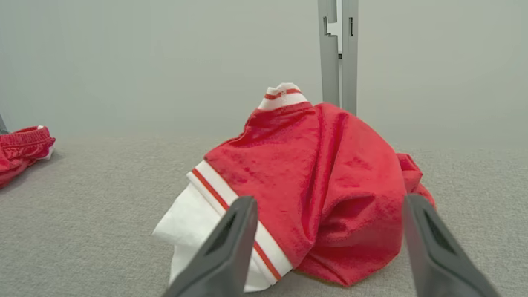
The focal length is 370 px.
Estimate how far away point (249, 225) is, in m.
0.101
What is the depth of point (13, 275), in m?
0.298
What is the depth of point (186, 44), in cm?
83.8
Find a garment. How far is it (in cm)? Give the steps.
Location: (327, 179)
Edges: (204, 159), (377, 270)
Size in pixels = sqrt((377 - 204)**2 + (270 - 159)**2) = 206 px
Actual size ~ 14.5 cm
Distance from the camera = focal length * actual size / size in pixels = 370 * 14.5 / 206 = 26.0 cm
